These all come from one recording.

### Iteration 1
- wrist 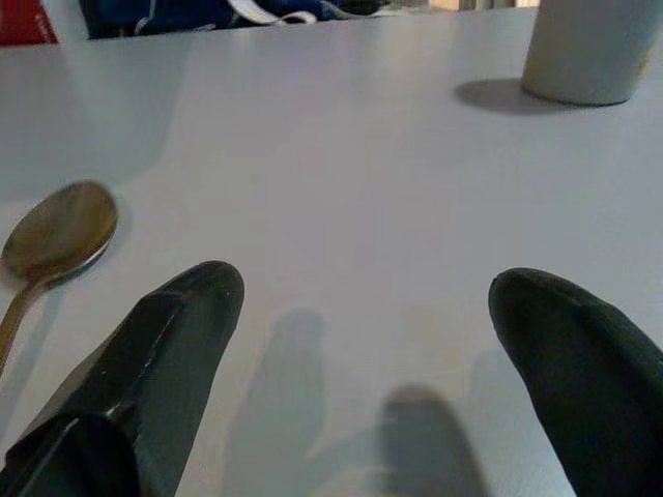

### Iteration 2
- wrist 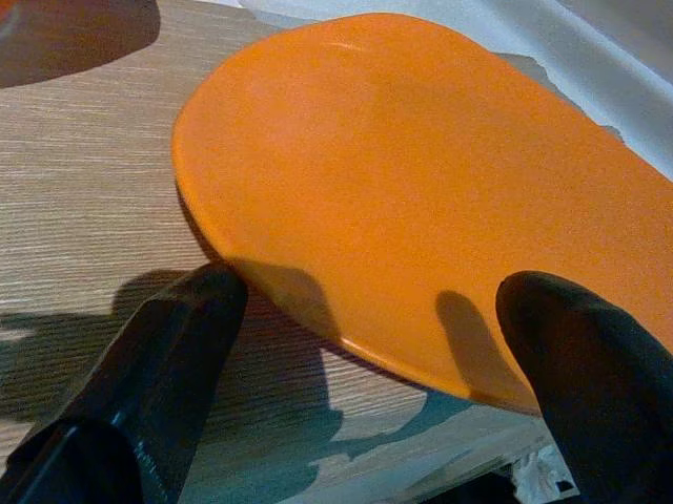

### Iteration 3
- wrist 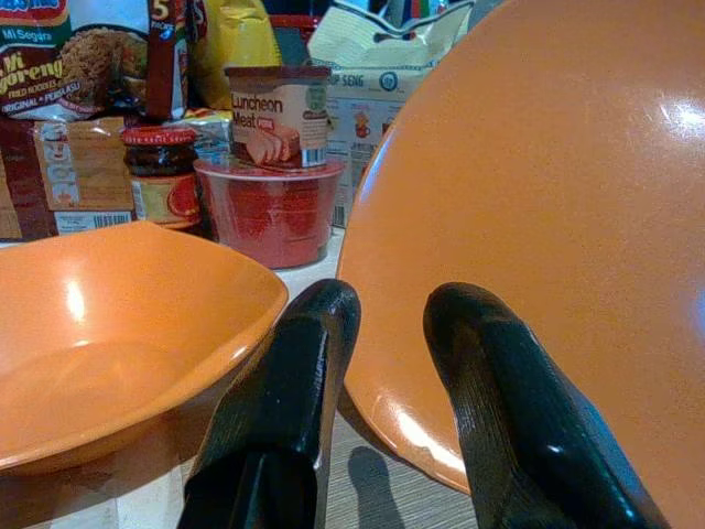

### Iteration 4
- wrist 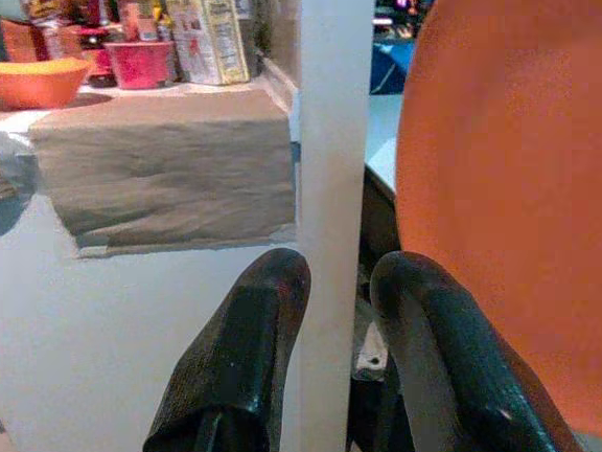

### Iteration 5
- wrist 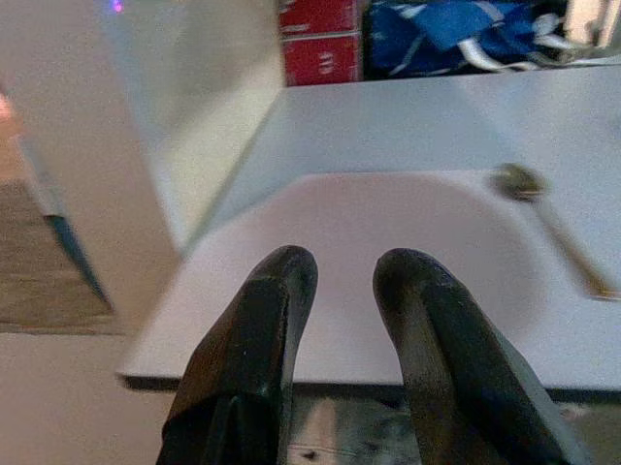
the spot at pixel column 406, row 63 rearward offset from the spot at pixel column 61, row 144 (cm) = 57.4
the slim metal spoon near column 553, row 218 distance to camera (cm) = 32.4
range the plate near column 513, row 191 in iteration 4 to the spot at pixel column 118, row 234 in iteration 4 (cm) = 54.4
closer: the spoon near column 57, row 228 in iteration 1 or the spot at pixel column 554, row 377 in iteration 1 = spot at pixel column 554, row 377 in iteration 1
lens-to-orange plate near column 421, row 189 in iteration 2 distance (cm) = 15.5
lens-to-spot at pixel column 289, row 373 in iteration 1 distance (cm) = 12.2
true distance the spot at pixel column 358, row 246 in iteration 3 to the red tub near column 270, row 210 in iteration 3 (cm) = 17.5
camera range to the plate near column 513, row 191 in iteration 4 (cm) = 21.2
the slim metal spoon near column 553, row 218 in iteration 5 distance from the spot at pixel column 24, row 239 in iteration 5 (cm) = 48.0
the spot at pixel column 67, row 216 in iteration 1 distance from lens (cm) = 16.4
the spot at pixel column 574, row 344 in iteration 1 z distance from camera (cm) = 7.3
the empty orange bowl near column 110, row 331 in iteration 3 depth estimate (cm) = 25.2
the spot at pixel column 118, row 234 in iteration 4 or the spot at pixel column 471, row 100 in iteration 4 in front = spot at pixel column 471, row 100 in iteration 4
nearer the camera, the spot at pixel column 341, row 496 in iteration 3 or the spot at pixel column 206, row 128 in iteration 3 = spot at pixel column 341, row 496 in iteration 3
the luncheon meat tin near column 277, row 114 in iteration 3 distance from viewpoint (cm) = 34.4
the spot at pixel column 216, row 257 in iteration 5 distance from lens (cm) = 32.9
